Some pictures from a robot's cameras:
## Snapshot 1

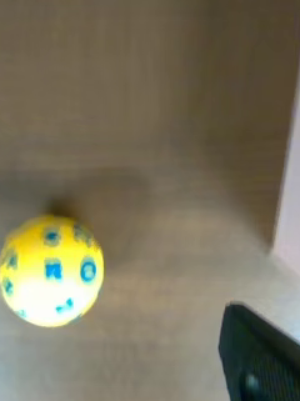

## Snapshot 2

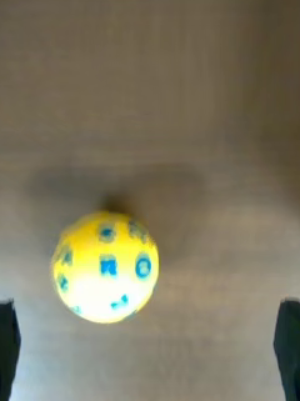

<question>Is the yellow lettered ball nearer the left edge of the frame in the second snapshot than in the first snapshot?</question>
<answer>no</answer>
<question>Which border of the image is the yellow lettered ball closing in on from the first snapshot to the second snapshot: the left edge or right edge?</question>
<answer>right edge</answer>
